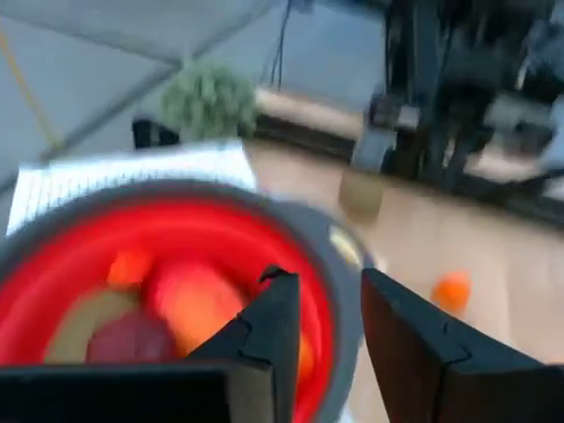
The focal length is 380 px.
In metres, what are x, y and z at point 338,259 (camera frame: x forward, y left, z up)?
(0.217, -0.033, -0.027)

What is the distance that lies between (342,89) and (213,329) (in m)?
2.389

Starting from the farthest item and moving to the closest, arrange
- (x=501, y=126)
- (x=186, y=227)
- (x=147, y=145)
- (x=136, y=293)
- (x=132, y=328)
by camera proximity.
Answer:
(x=147, y=145)
(x=501, y=126)
(x=186, y=227)
(x=136, y=293)
(x=132, y=328)

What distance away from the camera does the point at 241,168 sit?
39.2 centimetres

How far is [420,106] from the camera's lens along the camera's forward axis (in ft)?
1.307

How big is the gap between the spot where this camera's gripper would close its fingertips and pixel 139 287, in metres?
0.163

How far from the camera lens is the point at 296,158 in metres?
0.629

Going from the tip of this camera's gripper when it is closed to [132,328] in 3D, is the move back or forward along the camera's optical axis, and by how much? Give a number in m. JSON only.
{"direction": "forward", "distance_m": 0.065}

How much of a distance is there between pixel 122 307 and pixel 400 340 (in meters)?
0.186

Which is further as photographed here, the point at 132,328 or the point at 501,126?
the point at 501,126

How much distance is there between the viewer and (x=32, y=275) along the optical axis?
21.7cm

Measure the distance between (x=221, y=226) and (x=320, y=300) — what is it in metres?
0.091

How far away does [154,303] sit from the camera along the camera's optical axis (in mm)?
224

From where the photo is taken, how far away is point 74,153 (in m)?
1.835

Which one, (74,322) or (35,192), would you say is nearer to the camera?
(74,322)

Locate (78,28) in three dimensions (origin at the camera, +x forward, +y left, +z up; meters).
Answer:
(2.758, 1.461, 1.312)

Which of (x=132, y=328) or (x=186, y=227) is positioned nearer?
(x=132, y=328)

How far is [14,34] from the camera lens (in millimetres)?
2616

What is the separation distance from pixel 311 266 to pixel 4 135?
2194 mm

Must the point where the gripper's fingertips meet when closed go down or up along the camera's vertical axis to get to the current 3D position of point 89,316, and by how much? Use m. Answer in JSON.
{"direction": "down", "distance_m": 0.038}

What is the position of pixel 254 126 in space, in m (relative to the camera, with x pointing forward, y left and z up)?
(0.655, 0.047, 0.146)

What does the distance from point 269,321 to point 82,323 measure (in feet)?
0.572

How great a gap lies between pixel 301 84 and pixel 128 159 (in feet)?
7.198

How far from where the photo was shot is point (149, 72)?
2.451 metres

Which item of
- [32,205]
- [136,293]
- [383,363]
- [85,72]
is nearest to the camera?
[383,363]

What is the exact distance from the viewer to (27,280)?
215mm

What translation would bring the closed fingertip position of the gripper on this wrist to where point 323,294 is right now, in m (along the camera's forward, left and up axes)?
(0.106, -0.011, -0.027)
